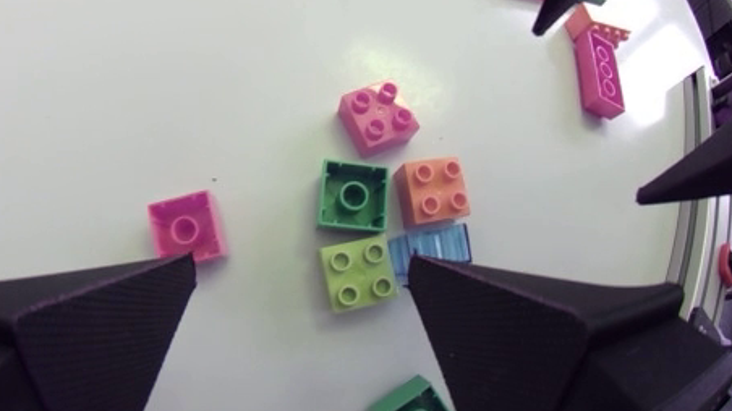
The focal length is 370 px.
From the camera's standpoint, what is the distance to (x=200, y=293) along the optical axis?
168 millimetres

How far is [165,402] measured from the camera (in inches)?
6.02

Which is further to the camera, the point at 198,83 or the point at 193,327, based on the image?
the point at 198,83

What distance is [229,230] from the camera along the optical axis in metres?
0.177

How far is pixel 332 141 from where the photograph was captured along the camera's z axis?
0.641 ft

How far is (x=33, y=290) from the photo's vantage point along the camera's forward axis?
1.70 inches

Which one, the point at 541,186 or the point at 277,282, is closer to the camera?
the point at 277,282

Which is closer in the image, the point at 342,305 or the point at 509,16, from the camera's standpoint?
the point at 342,305

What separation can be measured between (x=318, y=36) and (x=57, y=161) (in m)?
0.179

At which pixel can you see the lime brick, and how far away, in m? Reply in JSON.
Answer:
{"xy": [357, 272], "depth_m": 0.167}

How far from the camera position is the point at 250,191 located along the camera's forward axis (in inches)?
7.16

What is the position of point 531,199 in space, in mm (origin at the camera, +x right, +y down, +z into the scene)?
(105, -1, 214)

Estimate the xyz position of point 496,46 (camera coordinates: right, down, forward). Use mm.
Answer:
(97, -108, 232)

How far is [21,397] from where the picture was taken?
0.030 meters

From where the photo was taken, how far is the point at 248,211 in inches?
7.09

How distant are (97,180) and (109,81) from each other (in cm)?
6.4

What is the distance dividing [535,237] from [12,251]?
0.321 metres

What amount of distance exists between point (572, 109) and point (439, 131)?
4.68 inches
